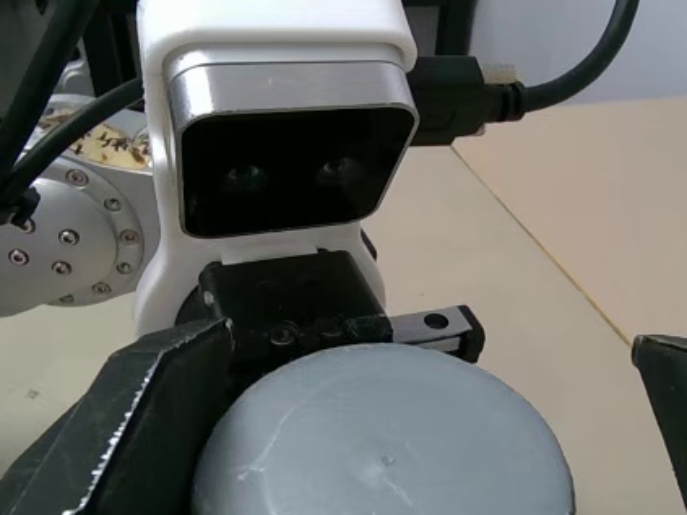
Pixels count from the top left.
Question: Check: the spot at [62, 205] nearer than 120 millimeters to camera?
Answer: no

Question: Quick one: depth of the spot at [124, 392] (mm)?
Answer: Somewhere near 70 millimeters.

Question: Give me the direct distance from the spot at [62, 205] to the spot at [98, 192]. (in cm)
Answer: About 1.1 centimeters apart.

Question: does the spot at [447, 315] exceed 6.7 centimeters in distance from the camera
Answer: yes

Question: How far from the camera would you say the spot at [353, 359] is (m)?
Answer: About 0.095 meters.

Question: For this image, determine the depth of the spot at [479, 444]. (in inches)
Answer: It's 3.2 inches away.

